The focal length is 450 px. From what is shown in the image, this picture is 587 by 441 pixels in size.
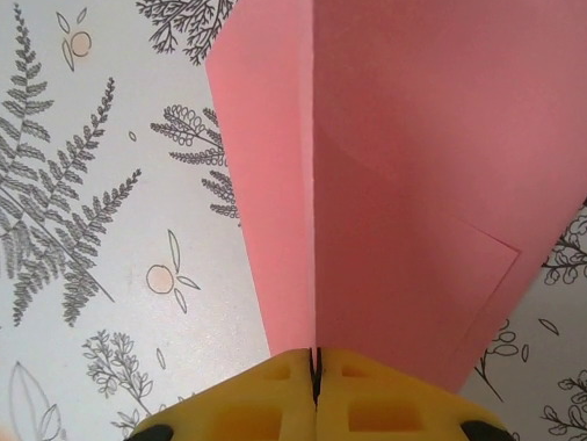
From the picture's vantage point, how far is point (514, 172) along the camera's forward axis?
98 millimetres

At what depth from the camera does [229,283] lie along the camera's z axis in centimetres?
12.1

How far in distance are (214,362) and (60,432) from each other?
0.177 feet

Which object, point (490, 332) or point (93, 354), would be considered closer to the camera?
point (490, 332)

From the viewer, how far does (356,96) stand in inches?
4.18

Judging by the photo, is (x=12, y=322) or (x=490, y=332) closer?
(x=490, y=332)

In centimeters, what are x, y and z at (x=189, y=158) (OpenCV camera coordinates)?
(-2.8, -1.7, 12.4)

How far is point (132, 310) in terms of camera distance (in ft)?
0.423

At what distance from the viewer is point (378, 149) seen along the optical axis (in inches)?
4.13

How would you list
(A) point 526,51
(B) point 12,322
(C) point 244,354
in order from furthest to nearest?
(B) point 12,322, (C) point 244,354, (A) point 526,51

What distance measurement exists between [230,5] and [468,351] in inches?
4.18

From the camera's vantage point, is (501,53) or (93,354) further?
(93,354)

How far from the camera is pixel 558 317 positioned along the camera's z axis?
9.9cm

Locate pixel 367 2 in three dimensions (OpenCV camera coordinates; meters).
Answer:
(0.018, -0.052, 0.105)

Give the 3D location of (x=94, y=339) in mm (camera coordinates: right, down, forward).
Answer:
(-57, 34, 132)

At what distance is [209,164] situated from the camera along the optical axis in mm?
122

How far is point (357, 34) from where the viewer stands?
0.106m

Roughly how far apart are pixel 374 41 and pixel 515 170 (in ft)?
0.144

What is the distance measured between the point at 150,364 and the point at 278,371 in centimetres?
6.0

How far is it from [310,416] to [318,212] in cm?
5.3

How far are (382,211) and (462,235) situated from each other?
0.019 m

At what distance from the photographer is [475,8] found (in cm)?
9.7

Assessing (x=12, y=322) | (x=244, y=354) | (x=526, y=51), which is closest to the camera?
(x=526, y=51)
